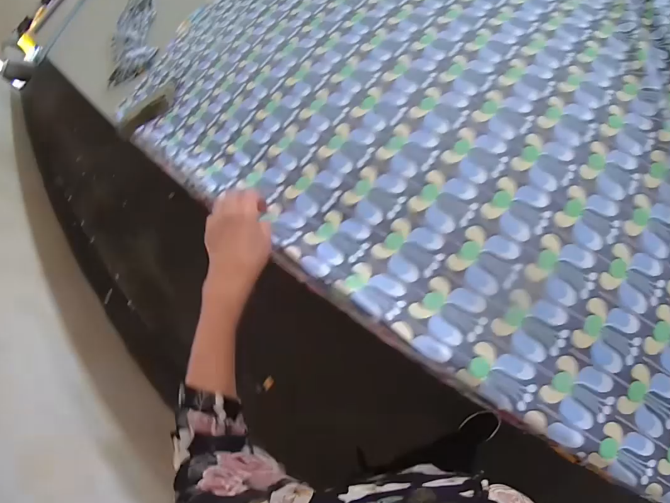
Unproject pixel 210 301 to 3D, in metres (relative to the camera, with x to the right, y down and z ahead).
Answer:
(-0.133, 0.048, 0.389)

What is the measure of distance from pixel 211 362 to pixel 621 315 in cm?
43.1

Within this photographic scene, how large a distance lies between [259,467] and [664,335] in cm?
42.7

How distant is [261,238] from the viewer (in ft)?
1.393

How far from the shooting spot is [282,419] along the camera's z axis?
1.408 m

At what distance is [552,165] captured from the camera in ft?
1.313

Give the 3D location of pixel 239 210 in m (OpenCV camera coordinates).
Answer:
(-0.109, -0.047, 0.428)

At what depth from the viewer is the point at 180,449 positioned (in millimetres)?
329

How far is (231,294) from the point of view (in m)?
0.395

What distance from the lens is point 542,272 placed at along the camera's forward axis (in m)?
0.366

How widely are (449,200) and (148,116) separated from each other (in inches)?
25.78

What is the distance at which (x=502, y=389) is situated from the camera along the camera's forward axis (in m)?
0.330

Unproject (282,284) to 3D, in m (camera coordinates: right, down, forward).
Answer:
(-0.186, 0.112, 1.347)

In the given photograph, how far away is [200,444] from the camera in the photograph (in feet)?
1.075

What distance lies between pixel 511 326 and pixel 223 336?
0.297 metres

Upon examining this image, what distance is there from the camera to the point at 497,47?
1.579 feet
